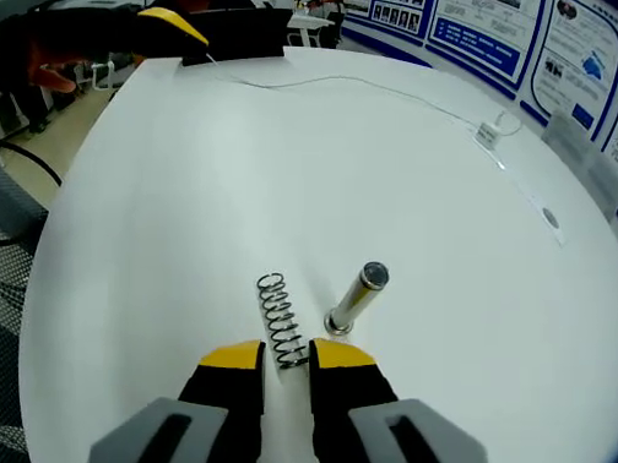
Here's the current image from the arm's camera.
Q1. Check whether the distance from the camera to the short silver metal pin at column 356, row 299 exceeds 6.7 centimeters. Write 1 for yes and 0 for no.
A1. 1

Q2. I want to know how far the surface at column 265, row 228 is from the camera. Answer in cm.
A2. 17.5 centimeters

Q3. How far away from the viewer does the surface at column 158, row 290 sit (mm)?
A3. 132 millimeters

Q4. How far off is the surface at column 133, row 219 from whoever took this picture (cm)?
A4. 16.0 centimeters

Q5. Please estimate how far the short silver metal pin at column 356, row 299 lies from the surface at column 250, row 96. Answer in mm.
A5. 316 millimeters

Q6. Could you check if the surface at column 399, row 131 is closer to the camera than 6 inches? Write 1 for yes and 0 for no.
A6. 0

